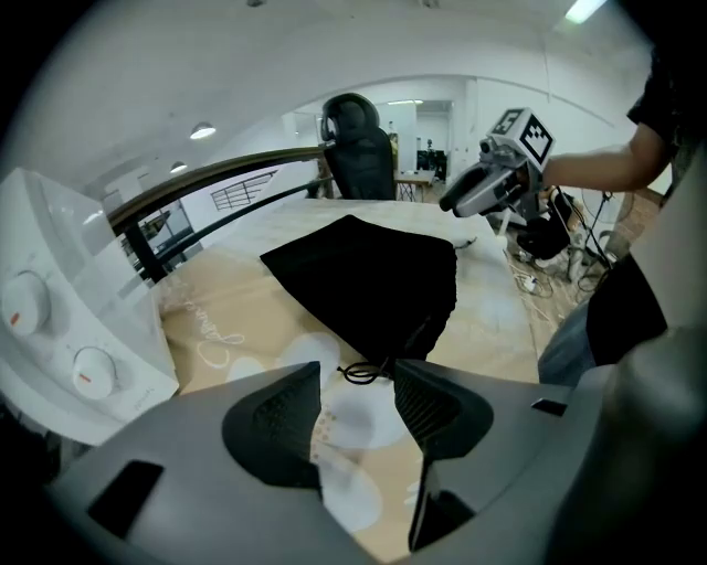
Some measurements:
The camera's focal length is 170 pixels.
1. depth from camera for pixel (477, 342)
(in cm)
14.1cm.
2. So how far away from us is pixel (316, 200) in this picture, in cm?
67.4cm.
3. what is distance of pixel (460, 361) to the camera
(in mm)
131mm.
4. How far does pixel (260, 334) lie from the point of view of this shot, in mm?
179mm.
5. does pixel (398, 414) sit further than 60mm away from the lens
Yes.
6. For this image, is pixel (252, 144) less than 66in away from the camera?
No.
